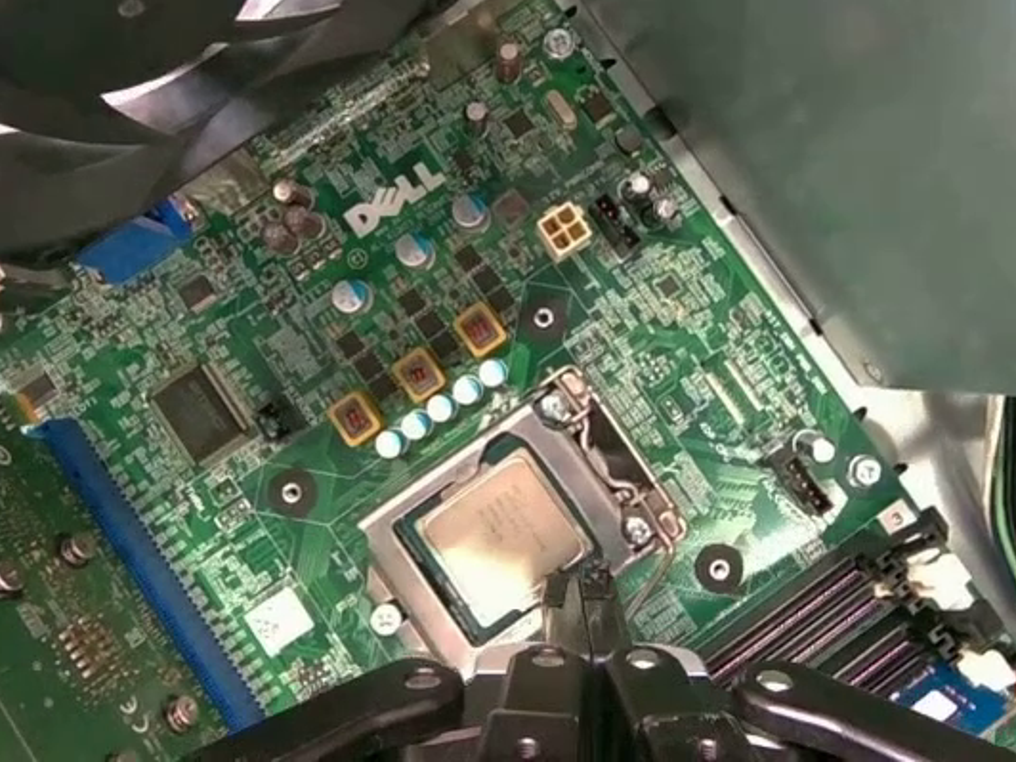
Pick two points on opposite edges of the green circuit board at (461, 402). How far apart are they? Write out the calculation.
True size ≈ 15.9 cm
Edges: (189, 588), (717, 228)
Size in the image = √((717 - 189)² + (588 - 228)²) = 639 px
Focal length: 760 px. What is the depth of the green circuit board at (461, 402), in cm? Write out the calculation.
Distance = focal length · true size / size in the image = 760 · 15.9 / 639 = 18.9 cm
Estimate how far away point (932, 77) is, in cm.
10.6
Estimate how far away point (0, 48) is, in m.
0.09
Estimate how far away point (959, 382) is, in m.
0.15
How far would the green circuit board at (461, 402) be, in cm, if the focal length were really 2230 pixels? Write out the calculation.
Distance = focal length · true size / size in the image = 2230 · 15.9 / 639 = 55.5 cm
